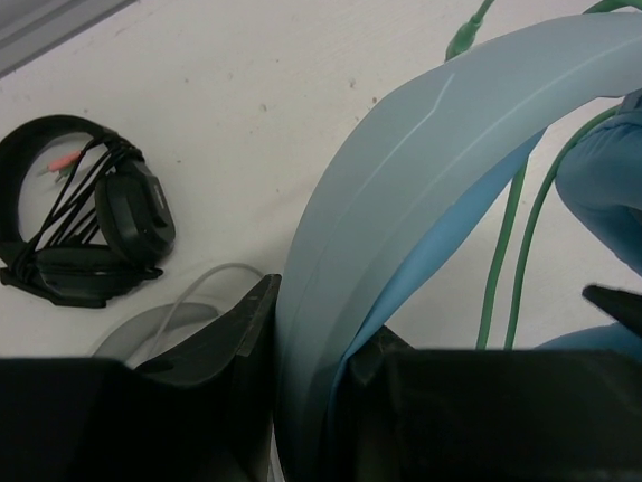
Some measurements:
how far away is the spot at pixel (196, 56) from the camera in this shot
A. 0.429 m
B. 0.197 m
A
Next, the distance between the spot at pixel (180, 46) and the spot at pixel (178, 16).
A. 0.058 m
B. 0.017 m
C. 0.031 m
C
So which is further, the spot at pixel (559, 145) or the spot at pixel (485, 164)?
A. the spot at pixel (559, 145)
B. the spot at pixel (485, 164)
A
What is the depth value of the spot at pixel (178, 16)?
A. 0.635 m
B. 0.936 m
C. 0.430 m
C
How far away from the viewer does the spot at pixel (22, 47) sit?
A. 0.243 m
B. 0.132 m
C. 0.823 m
D. 0.447 m
D
Find the distance between the spot at pixel (180, 46) and the camera.
A. 1.396 m
B. 0.774 m
C. 0.430 m
D. 0.238 m
C
Would you say the spot at pixel (199, 13) lies more than 0.7 m from where the camera is?
A. Yes
B. No
B
